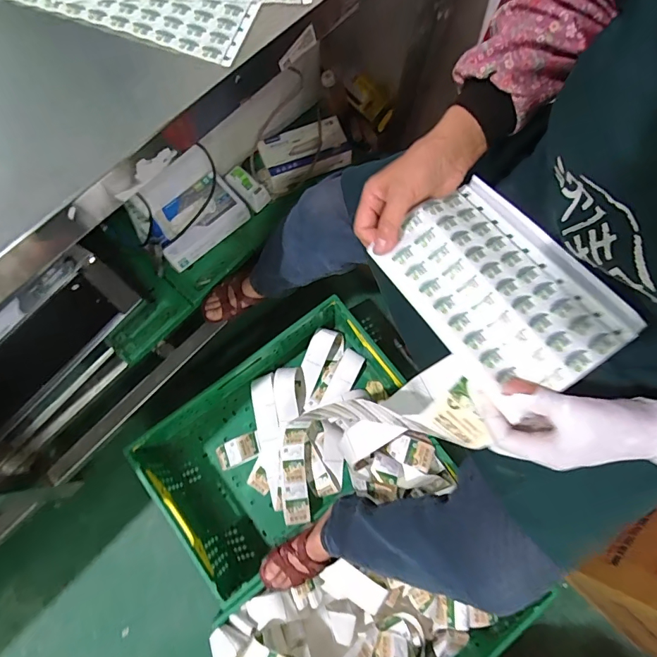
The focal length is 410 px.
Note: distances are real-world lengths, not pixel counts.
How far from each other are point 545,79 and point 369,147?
70.2cm

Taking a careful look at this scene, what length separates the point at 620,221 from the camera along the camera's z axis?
291mm

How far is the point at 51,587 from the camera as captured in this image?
0.97 metres

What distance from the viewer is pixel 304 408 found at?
1.11 m

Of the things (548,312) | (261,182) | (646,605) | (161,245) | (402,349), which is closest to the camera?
(548,312)

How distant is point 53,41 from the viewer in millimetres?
449

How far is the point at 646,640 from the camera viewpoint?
866 mm

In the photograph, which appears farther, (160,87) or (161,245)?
(161,245)

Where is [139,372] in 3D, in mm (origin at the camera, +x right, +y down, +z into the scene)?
(-508, 118, 1108)

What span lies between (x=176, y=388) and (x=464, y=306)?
0.98 metres

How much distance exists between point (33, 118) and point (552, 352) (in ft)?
1.83

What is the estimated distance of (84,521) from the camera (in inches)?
41.72

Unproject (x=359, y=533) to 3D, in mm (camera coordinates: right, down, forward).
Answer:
(52, 339, 684)

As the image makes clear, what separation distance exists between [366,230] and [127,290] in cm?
65.1

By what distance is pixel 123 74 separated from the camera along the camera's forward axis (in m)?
0.44

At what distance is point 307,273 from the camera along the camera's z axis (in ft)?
2.54

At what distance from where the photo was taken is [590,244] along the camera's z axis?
0.32m

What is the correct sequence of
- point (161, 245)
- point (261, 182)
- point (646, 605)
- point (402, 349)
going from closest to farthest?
point (646, 605) → point (161, 245) → point (261, 182) → point (402, 349)

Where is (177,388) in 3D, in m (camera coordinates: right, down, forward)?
(-0.427, 0.170, 1.167)

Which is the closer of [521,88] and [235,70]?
[521,88]

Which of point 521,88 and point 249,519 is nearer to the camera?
point 521,88

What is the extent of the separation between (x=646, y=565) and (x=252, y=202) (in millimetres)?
1083

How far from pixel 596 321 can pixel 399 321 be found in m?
0.84
